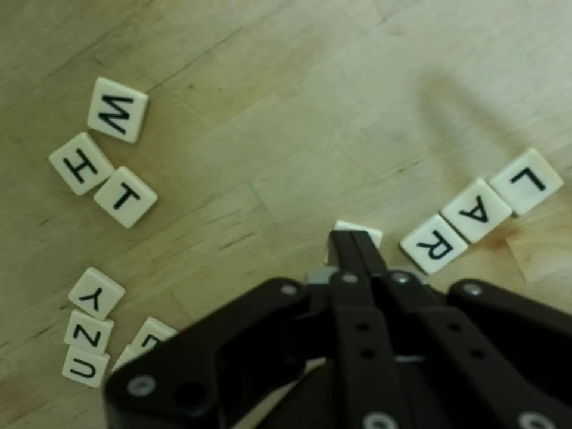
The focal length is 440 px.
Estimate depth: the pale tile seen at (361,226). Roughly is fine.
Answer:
17 cm
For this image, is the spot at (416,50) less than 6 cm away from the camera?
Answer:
no
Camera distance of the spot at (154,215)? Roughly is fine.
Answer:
18 cm
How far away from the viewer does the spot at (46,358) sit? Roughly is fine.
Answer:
20 cm
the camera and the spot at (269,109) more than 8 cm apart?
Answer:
yes
